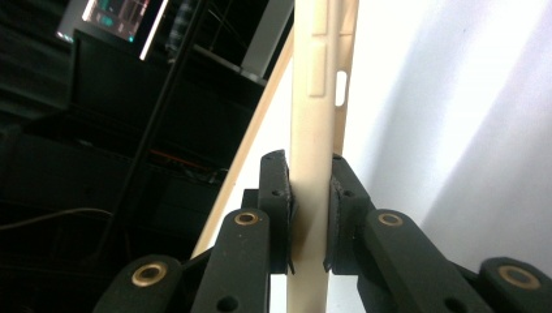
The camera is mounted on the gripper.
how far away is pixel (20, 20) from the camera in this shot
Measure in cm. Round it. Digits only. 142
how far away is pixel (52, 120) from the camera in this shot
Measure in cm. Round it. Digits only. 129
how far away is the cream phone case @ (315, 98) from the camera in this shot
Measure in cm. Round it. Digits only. 8
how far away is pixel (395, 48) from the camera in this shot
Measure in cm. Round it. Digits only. 24
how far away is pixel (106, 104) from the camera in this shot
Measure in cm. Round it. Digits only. 136
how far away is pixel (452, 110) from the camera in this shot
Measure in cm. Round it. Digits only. 18
